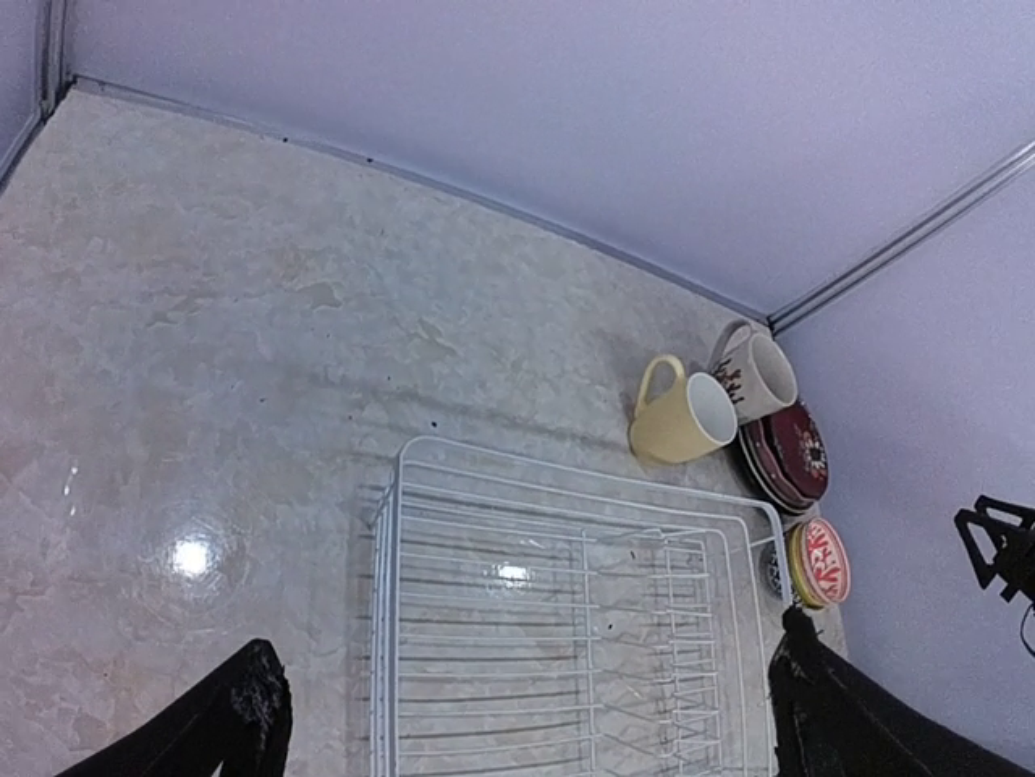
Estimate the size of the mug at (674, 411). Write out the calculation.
Actual size ≈ 11.5 cm
Edges: (636, 402), (736, 427)
Apparent size = √((736 - 636)² + (427 - 402)²) = 103 px
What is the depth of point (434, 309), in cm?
56.1
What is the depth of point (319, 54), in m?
0.494
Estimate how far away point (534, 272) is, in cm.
67.1
